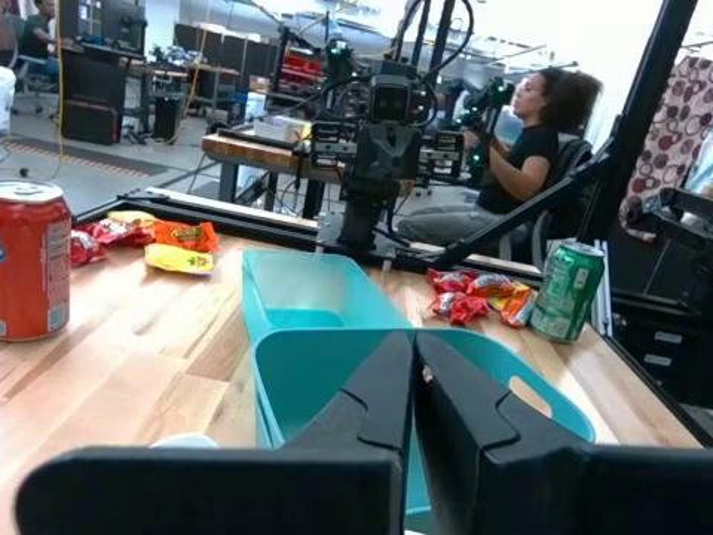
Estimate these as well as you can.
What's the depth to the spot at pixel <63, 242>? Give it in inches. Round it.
Depth: 16 inches.

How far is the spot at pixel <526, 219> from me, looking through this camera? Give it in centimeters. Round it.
About 74 centimeters.

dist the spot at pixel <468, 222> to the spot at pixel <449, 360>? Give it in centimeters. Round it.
Around 216 centimeters, point to point.

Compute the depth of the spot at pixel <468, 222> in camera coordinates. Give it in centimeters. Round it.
Looks like 217 centimeters.

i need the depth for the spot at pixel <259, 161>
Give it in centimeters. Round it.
The camera is 177 centimeters from the spot at pixel <259, 161>.

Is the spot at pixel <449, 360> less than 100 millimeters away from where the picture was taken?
Yes.

